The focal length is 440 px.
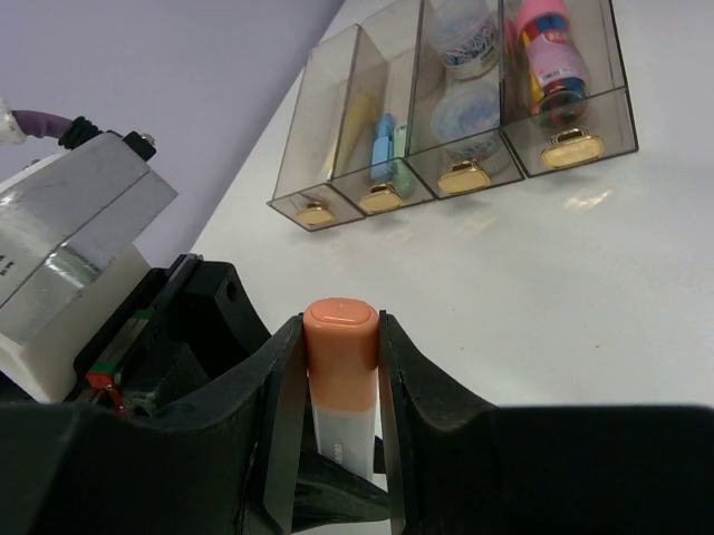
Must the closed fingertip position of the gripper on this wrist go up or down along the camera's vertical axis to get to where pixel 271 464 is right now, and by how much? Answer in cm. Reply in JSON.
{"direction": "down", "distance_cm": 1.7}

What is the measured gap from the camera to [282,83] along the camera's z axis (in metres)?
0.67

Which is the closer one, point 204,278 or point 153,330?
point 153,330

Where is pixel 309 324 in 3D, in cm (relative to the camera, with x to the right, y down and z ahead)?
(-1.5, 1.6, 13.5)

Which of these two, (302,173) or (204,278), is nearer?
(204,278)

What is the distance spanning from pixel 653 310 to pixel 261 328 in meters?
0.23

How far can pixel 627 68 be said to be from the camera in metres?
0.34

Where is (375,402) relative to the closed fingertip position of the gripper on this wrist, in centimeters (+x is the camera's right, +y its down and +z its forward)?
(1.1, 2.7, 0.5)

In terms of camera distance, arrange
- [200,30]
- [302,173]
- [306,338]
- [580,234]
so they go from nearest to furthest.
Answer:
[306,338], [580,234], [302,173], [200,30]

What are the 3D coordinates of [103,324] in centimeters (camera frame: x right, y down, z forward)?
(-8.1, 1.7, 13.8)

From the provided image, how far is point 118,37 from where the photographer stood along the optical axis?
1.697 feet

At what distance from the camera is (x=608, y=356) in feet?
0.89

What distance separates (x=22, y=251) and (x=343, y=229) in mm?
374

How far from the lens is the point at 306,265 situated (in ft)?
1.55

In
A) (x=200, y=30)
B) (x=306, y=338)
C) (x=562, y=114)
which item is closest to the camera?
(x=306, y=338)

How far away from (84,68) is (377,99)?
1.123 feet

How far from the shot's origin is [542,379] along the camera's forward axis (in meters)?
0.29

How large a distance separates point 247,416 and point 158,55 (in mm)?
609

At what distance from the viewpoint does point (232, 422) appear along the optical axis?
0.214 feet

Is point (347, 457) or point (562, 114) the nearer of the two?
point (347, 457)

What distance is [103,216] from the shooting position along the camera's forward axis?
3.96 inches

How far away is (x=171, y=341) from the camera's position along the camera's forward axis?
0.15 metres

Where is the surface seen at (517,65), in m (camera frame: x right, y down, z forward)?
(0.130, -0.169, 0.359)

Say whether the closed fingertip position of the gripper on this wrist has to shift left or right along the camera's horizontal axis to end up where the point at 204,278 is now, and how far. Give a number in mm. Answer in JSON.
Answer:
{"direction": "left", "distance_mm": 51}

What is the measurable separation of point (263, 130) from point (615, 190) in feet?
1.70

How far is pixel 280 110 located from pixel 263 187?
0.460ft

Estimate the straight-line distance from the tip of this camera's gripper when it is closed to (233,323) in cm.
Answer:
4.3
